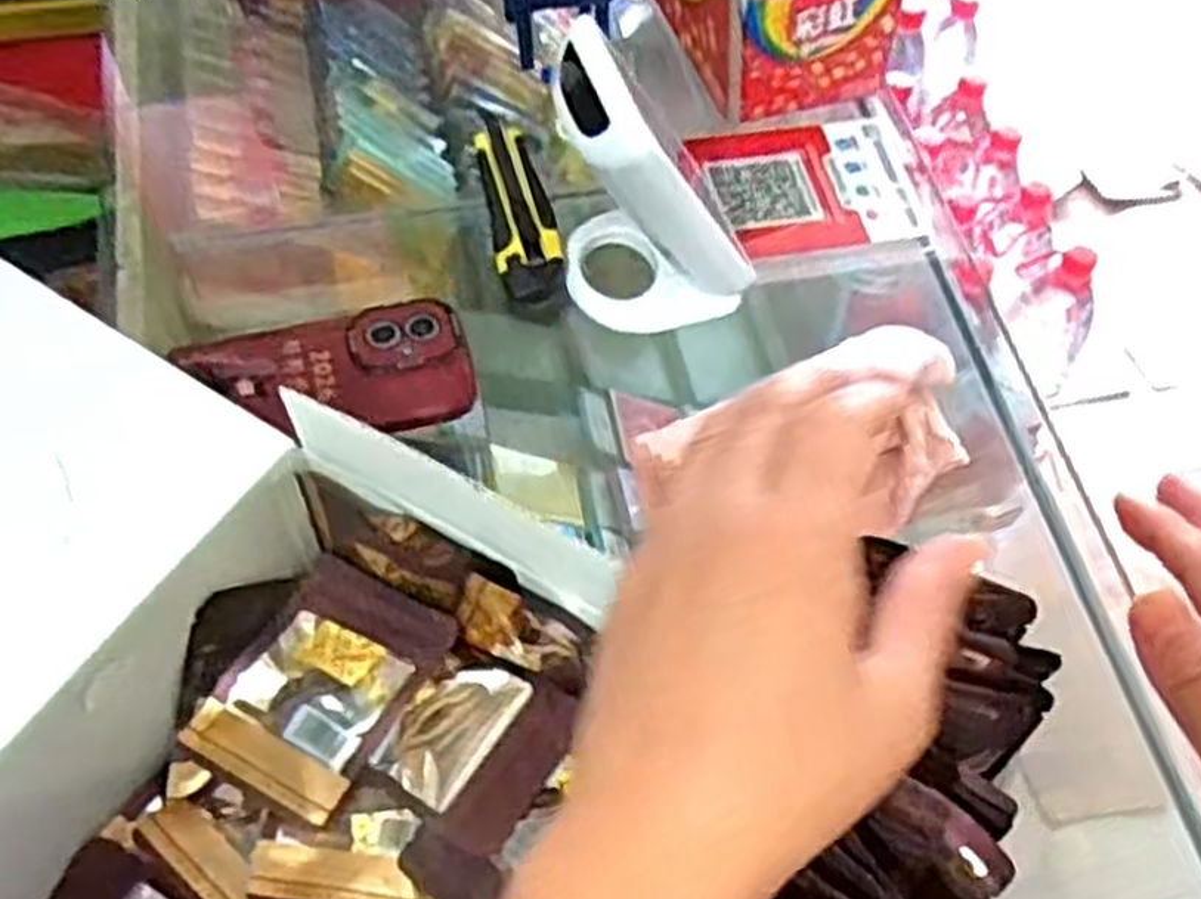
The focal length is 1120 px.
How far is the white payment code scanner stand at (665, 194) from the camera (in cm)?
61.9
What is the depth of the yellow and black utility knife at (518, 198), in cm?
68.0
